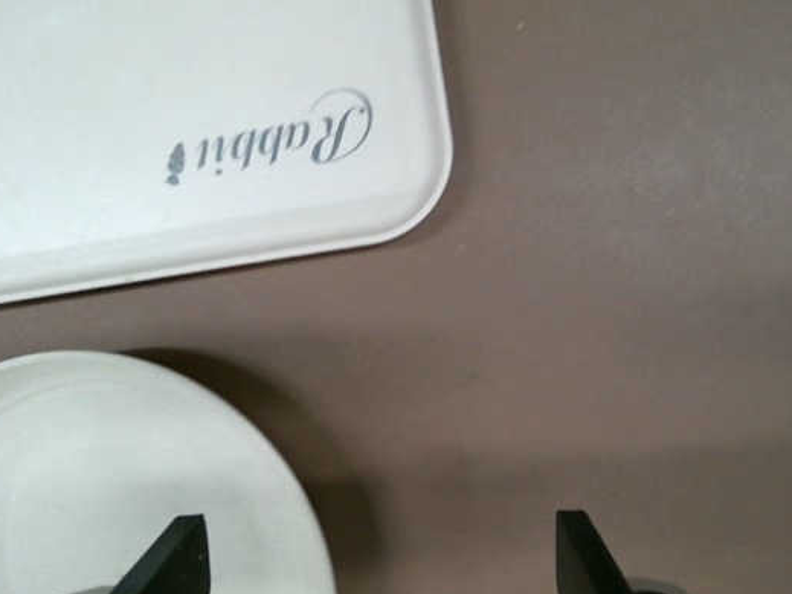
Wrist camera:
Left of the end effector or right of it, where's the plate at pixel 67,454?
In this image, the plate at pixel 67,454 sits on the gripper's left.

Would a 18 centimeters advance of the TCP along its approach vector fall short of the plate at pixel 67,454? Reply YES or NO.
NO.

